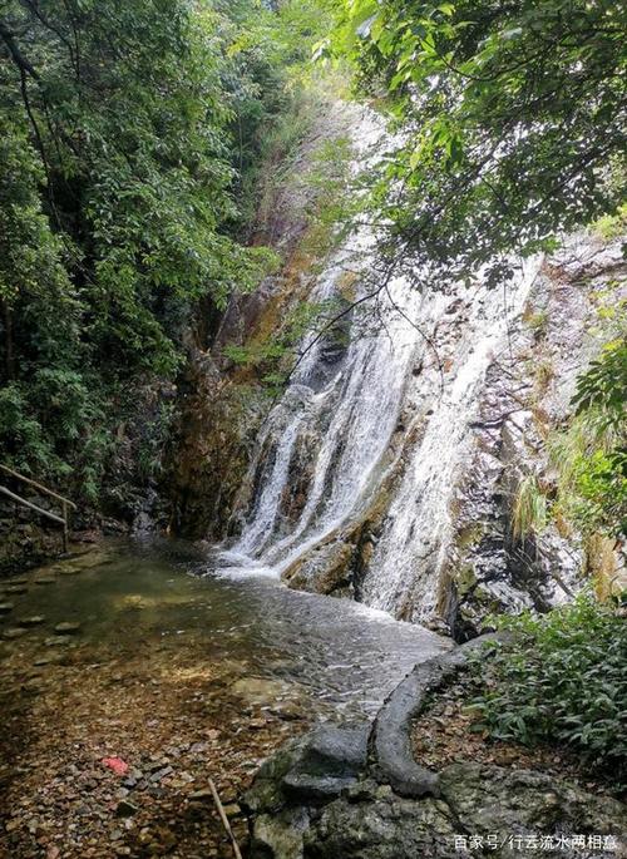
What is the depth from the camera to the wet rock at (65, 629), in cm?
578.1
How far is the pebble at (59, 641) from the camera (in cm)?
544.5
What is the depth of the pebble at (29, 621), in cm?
597.7
